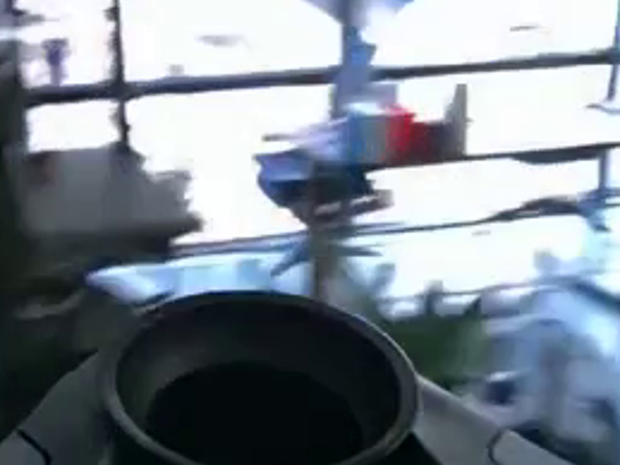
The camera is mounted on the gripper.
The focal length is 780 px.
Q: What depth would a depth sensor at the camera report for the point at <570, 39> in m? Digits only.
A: 4.318
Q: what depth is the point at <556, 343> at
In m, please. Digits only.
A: 1.763
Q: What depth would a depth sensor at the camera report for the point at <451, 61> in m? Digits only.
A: 4.080
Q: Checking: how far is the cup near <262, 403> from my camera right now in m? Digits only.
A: 0.099
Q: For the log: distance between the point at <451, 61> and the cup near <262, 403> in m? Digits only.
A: 4.136
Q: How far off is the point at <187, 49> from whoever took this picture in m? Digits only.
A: 3.539
